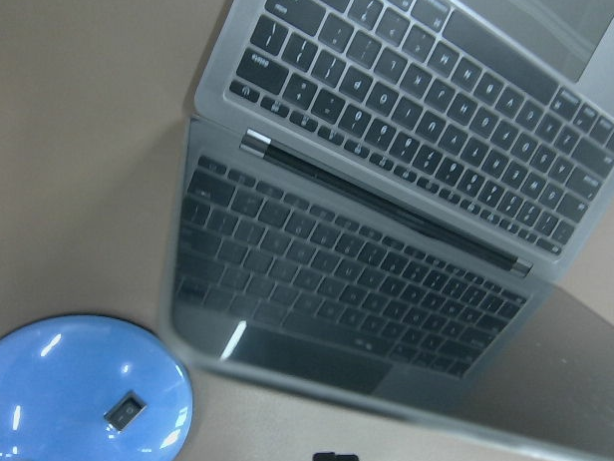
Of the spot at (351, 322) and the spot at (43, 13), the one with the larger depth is the spot at (43, 13).
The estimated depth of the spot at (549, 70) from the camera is 30.2 centimetres.
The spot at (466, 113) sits 29.7 centimetres from the camera.
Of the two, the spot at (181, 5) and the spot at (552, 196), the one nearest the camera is the spot at (181, 5).
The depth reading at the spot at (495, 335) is 19.0 centimetres.
